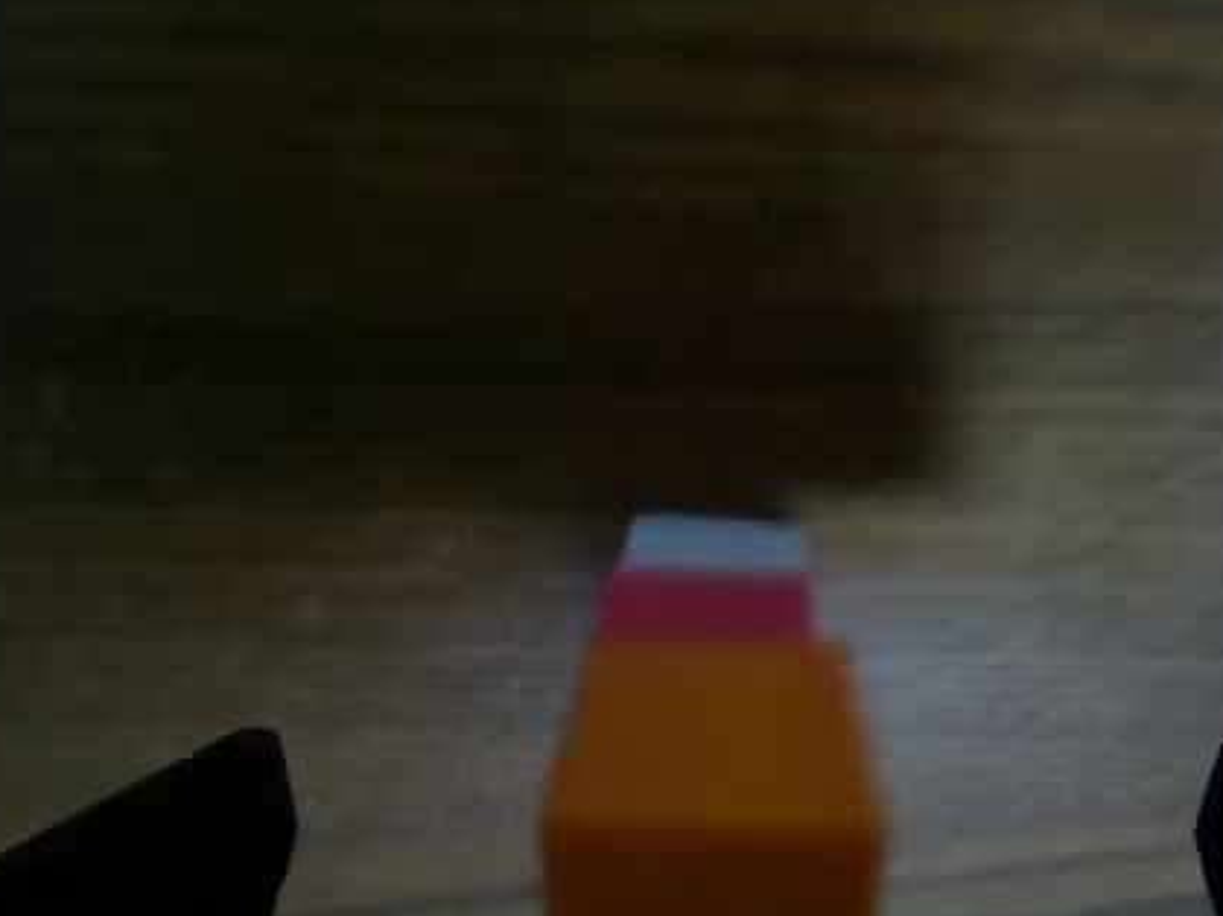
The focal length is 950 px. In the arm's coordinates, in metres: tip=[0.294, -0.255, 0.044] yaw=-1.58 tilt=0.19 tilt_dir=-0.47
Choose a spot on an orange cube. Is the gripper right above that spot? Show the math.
Orange cube: pixel (716, 838)
Going straight down, the gripper lands at: (734, 795)
Error right in the picture: about -0.002 m
Error up in the picture: about 0.012 m, after correcting for the viewing angle (in raw pixels, the point is below the landing spot)
Picture right, in the arm's axes = (cos(yaw), sin(yaw)) = (cos(-1.58), sin(-1.58)) = (-0.009, -1.000)
Picture up, in the arm's axes = (-sin(yaw), cos(yaw)) = (1.000, -0.009)
Move = error right * picture right + error up * picture up = -0.002 * (-0.009, -1.000) + 0.012 * (1.000, -0.009) = (0.012, 0.002) m
Goal = tip + move = (0.294, -0.255) + (0.012, 0.002) = (0.306, -0.253) m
Distance to move = sqrt(0.012^2 + 0.002^2) = 0.012 m
Lined up (within 0.02 m)? 0.012 < 0.02, so yes
